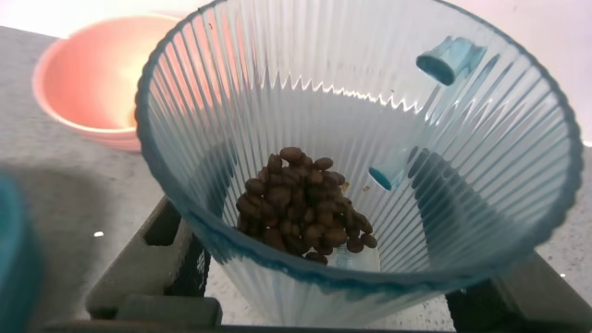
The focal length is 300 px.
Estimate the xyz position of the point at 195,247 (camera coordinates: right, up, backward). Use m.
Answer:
(-0.028, -0.022, -0.084)

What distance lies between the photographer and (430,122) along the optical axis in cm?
12.3

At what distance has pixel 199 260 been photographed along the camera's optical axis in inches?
3.42

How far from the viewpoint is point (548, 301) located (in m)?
0.068

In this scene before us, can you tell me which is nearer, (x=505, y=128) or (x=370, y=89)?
(x=505, y=128)

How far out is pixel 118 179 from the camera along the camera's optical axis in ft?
0.937

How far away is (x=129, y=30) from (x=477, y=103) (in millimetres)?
319

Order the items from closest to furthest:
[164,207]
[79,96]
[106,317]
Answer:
[106,317] → [164,207] → [79,96]

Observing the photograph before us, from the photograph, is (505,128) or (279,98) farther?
(279,98)

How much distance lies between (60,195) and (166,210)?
25.5 cm

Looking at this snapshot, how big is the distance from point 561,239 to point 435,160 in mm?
287

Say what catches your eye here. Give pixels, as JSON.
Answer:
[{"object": "cup", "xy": [277, 120]}]

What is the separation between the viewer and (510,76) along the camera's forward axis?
0.097 meters

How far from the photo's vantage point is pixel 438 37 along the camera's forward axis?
111mm

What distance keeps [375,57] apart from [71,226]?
11.06 inches

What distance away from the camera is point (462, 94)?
0.364 feet

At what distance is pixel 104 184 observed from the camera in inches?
11.10

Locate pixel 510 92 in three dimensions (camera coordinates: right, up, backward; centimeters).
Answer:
(7.1, 2.5, -9.7)
